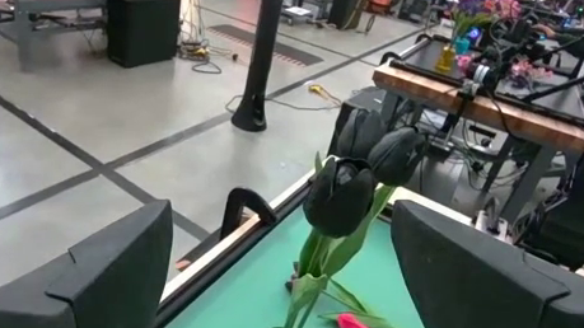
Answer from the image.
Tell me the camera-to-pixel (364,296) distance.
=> Around 0.61 metres
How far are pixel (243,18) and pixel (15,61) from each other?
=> Around 3.01 metres
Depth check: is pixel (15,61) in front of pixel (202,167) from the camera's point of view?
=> No
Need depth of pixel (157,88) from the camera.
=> Around 3.21 metres
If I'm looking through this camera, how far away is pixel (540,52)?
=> Around 1.92 metres
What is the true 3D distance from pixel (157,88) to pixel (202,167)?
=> Around 1.16 metres
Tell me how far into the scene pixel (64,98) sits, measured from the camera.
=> Around 2.75 metres
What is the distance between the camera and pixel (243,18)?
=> Around 5.39 metres
